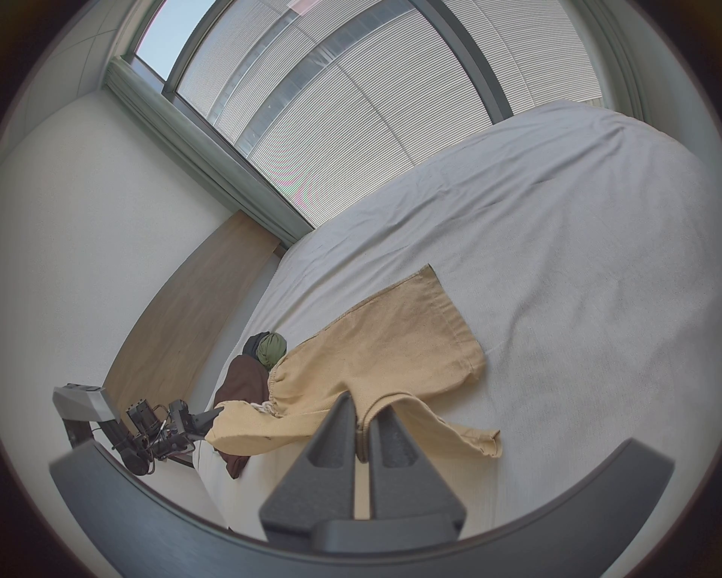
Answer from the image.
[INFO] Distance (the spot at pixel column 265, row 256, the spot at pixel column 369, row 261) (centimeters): 101.0
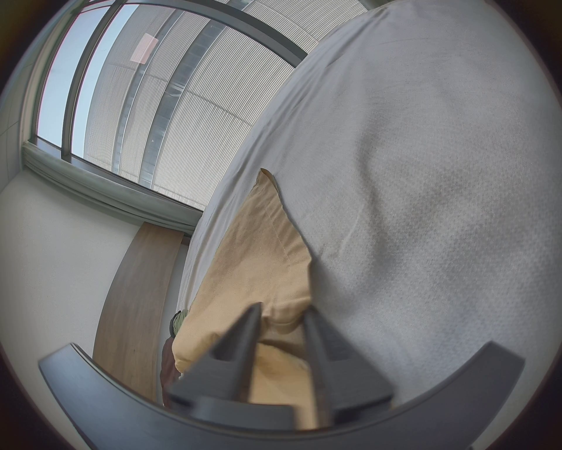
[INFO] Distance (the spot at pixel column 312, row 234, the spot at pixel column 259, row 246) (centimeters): 6.1
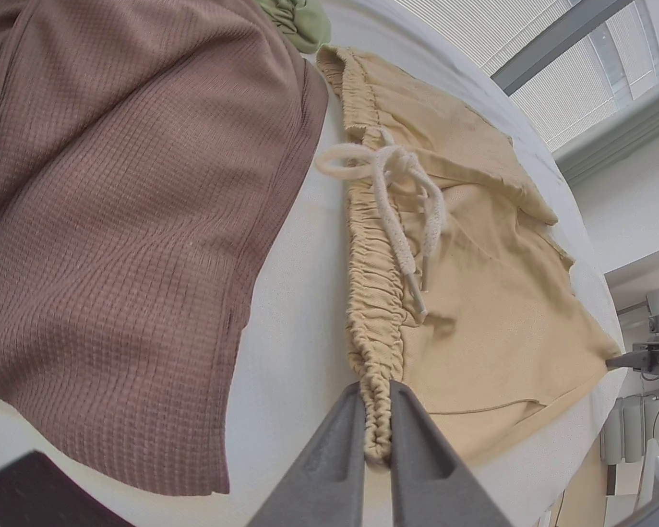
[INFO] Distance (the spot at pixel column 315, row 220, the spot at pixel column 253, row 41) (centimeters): 11.8
